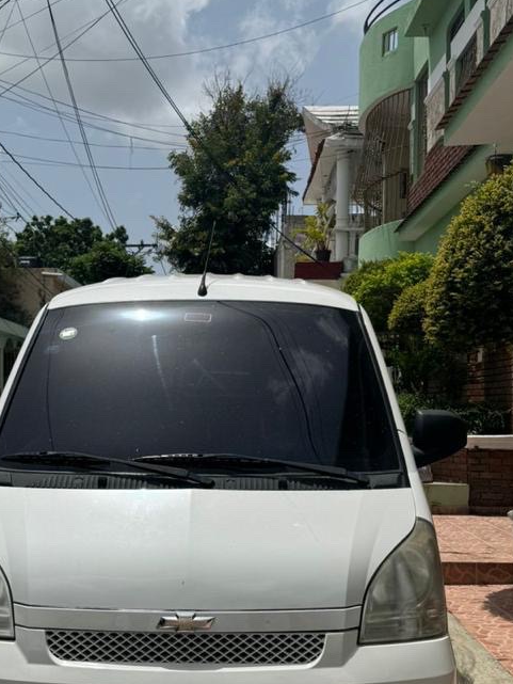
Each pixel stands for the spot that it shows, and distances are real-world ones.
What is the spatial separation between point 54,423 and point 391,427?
4.06 feet

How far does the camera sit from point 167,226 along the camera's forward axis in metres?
35.7

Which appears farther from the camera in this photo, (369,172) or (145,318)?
(369,172)

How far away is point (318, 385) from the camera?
3.83 metres

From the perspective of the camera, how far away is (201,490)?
10.7 ft

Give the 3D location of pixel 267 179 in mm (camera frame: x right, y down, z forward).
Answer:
(348, -5454, 34927)

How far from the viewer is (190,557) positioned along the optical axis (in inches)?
116

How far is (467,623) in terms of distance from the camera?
599 centimetres

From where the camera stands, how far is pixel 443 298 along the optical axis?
21.8 feet

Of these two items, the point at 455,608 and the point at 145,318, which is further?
the point at 455,608

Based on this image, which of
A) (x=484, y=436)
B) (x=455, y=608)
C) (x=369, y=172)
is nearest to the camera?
(x=455, y=608)

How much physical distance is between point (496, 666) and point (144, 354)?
2.50m

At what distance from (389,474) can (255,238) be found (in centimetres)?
3198

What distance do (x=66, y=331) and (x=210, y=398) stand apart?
738 millimetres

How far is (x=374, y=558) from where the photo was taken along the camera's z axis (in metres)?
3.04

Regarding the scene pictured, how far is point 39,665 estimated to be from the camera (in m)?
2.83

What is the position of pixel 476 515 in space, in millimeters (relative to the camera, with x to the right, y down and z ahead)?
(2255, 1789, 10382)

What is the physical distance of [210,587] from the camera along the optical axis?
114 inches

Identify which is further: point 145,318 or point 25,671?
point 145,318

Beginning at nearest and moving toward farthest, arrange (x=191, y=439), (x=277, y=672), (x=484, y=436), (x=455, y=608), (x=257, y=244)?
(x=277, y=672) → (x=191, y=439) → (x=455, y=608) → (x=484, y=436) → (x=257, y=244)

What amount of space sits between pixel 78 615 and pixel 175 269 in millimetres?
33697

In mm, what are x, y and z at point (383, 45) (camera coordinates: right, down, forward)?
(2437, -5689, 20156)

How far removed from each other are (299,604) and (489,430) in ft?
28.4
